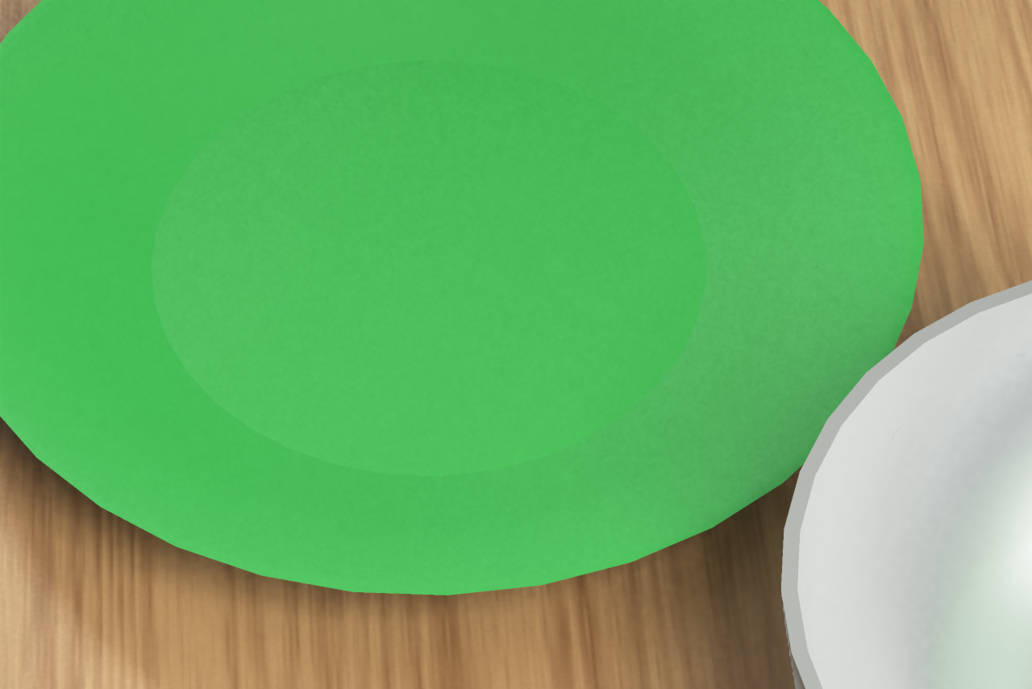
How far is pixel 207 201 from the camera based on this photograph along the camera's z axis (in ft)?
2.60

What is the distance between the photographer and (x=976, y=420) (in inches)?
28.04

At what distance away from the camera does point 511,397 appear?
0.76m

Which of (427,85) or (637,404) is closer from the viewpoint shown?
(637,404)

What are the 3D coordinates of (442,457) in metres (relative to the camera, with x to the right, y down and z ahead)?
(-0.015, 0.023, 0.746)

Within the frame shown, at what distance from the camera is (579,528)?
71.7 centimetres

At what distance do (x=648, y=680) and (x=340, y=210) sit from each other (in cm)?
13.9

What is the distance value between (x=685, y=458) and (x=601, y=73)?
0.389 feet

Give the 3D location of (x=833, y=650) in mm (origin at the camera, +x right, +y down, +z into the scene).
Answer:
(60, 58, 680)

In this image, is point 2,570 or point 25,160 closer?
point 2,570

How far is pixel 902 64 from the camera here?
2.713ft

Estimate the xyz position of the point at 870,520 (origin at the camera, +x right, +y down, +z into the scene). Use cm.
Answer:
(6.9, 3.4, 69.8)

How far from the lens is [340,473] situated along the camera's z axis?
741 mm

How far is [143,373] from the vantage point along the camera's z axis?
755 mm

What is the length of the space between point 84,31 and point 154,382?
9.5cm

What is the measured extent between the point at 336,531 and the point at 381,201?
10.1cm

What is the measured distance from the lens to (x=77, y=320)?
29.90 inches

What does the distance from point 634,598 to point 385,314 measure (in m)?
0.09

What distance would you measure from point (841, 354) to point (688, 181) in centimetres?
7.2

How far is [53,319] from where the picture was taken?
0.76m
